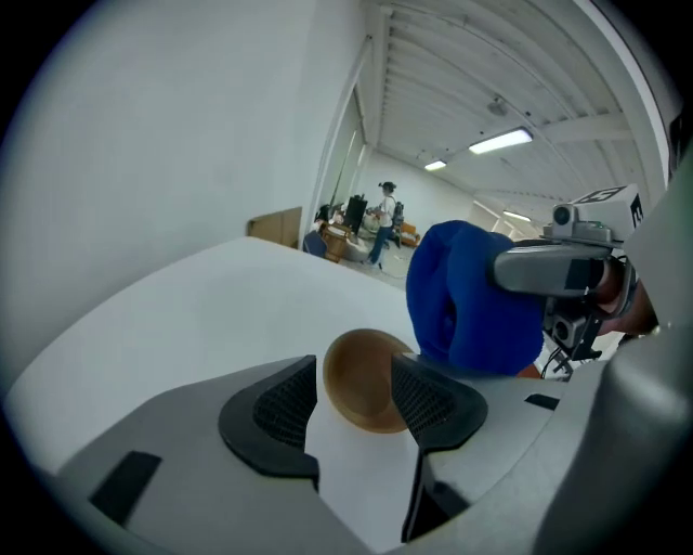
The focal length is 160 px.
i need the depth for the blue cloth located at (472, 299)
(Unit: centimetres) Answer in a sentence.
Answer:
In camera coordinates, the blue cloth located at (472, 299) has a depth of 8.4 cm.
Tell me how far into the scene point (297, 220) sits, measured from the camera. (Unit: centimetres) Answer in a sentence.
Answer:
As far as I can tell, point (297, 220) is 119.2 cm from the camera.
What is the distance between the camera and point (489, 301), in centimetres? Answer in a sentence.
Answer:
Point (489, 301) lies at roughly 7.9 cm from the camera.
